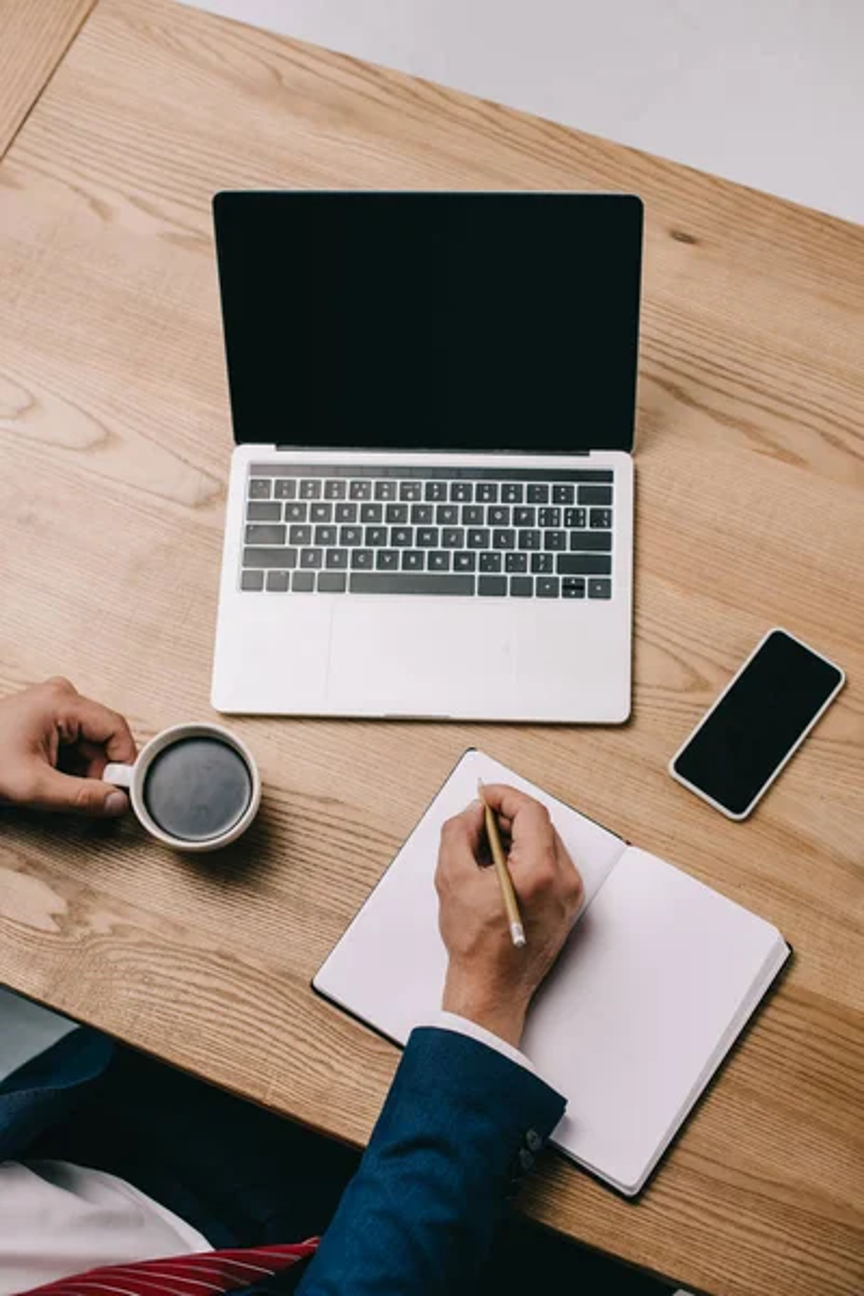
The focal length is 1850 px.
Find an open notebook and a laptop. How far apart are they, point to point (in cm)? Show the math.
Open notebook: at (599, 990), depth ~ 126.6 cm
Laptop: at (428, 452), depth ~ 137.5 cm
Gap in the image plane ~ 39.7 cm
Depth gap = 137.5 - 126.6 = 10.9 cm
Straight-line distance = sqrt(gap in the image plane**2 + depth gap**2) = sqrt(39.7**2 + 10.9**2) = 41.2 cm
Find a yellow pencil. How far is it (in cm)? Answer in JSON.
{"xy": [502, 873], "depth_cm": 124.5}
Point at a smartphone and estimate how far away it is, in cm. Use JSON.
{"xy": [757, 724], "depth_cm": 132.5}
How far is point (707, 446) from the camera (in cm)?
139.5
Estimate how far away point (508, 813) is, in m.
1.275
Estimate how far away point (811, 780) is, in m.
1.313
